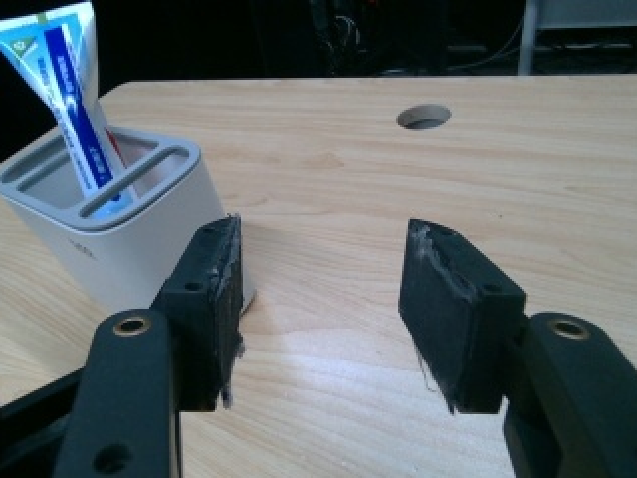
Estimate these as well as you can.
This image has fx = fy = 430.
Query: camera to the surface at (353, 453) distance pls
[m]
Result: 0.209 m
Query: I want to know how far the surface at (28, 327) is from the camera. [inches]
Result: 12.6 in
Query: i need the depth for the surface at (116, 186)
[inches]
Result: 8.6 in
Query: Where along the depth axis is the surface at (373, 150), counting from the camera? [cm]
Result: 39.9 cm
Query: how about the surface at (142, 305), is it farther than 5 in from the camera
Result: yes
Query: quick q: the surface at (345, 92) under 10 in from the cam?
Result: no
